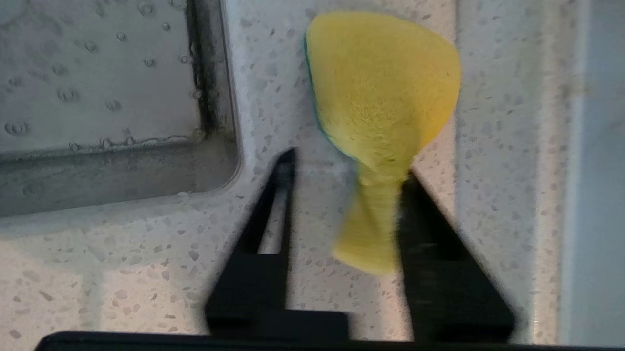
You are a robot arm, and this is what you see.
From the viewpoint of this photo, the point at (35, 335) is 11.0 centimeters away.
From the viewpoint of this photo, the point at (92, 240) is 11.2 centimeters away.
From the viewpoint of this photo, the point at (292, 68) is 13.0 centimeters away.
From the viewpoint of this photo, the point at (16, 305) is 10.7 centimeters away.
